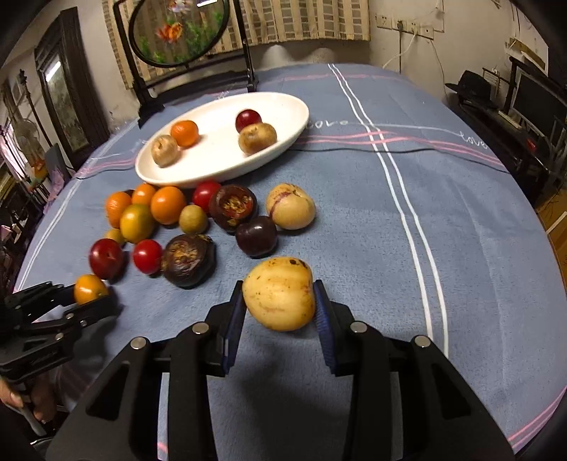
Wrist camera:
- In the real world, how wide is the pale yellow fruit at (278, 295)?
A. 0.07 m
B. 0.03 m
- B
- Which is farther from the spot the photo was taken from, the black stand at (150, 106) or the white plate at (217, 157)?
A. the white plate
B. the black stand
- B
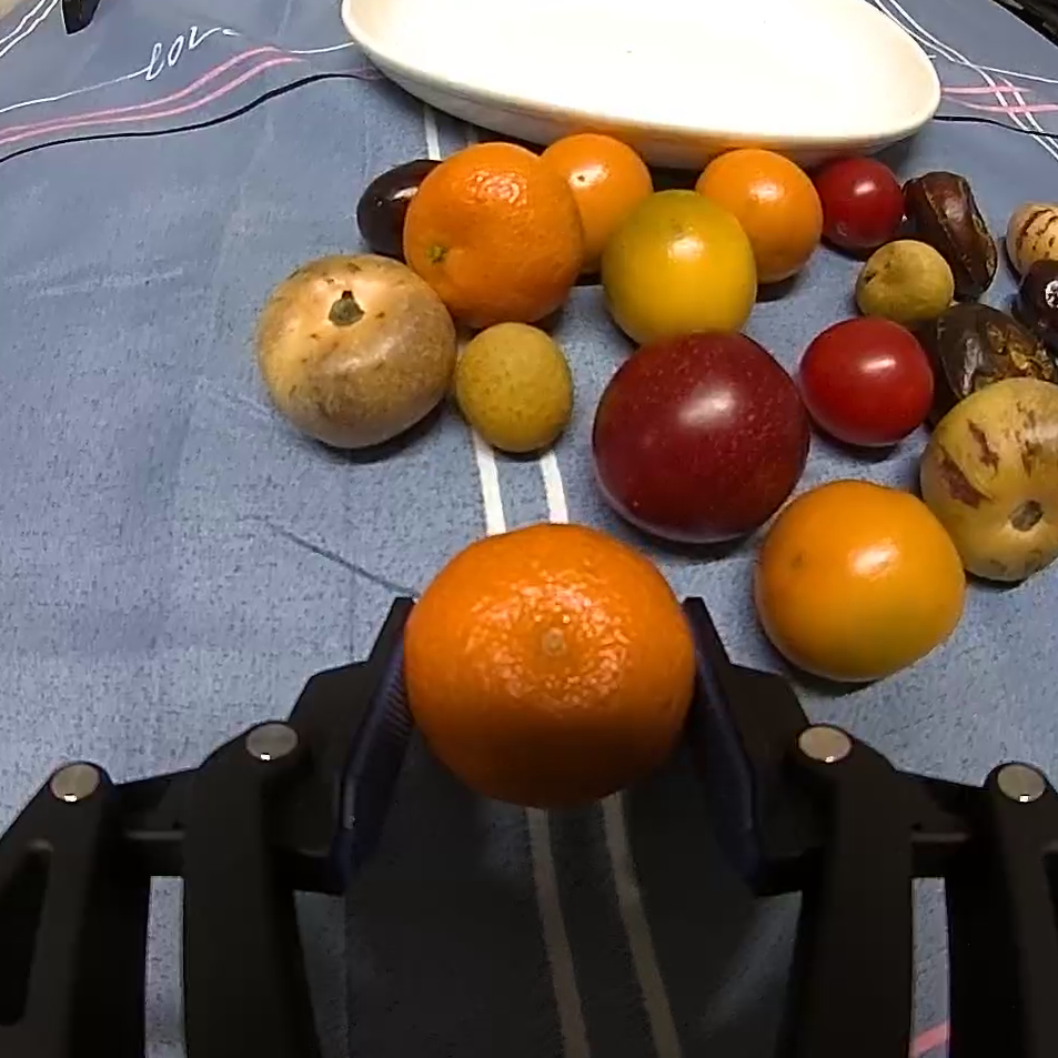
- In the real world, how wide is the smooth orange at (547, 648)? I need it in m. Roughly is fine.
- 0.04 m
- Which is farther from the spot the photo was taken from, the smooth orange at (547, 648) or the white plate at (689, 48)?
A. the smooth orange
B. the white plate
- B
